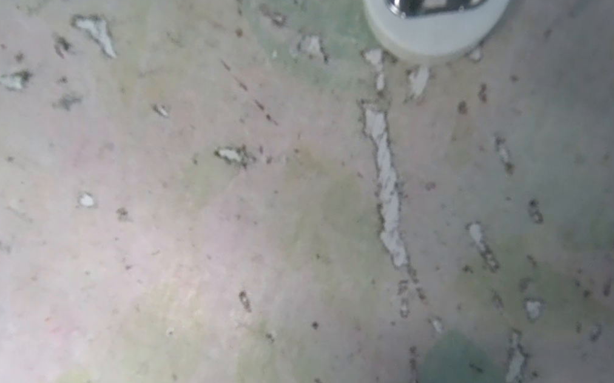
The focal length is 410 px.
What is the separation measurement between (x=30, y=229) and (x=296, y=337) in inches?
2.59

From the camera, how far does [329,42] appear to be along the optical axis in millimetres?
88

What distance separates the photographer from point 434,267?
8.6cm

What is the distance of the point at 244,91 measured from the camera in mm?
90

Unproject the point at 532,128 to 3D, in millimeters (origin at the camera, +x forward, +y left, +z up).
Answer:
(83, -46, 11)

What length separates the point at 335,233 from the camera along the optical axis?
0.089 metres

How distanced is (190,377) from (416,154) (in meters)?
0.070

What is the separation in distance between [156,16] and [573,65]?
0.085 m

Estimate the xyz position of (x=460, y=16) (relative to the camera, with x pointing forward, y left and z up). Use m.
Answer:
(0.077, -0.028, 0.029)

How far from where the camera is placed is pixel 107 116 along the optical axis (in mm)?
95

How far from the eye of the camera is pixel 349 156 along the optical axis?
0.288ft

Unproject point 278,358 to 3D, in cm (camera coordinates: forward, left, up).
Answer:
(9.1, 0.6, -3.6)

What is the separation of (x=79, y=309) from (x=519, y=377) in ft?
0.335

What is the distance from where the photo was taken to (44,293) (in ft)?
0.322

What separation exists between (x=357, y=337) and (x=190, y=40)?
0.229 feet

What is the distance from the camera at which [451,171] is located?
85mm

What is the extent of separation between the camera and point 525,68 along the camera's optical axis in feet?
0.271

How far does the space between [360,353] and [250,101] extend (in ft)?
0.187
